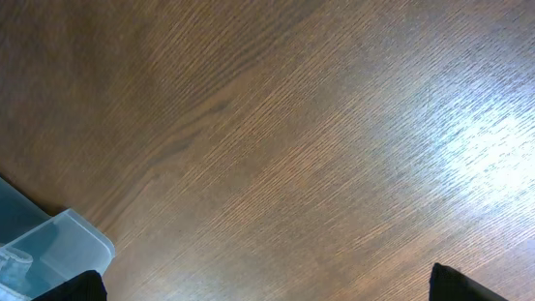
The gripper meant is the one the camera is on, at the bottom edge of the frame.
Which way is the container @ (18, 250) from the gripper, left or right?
Left!

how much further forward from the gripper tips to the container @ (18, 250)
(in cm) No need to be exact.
The container @ (18, 250) is 15 centimeters ahead.

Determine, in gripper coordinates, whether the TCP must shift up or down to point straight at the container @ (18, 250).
Move down.

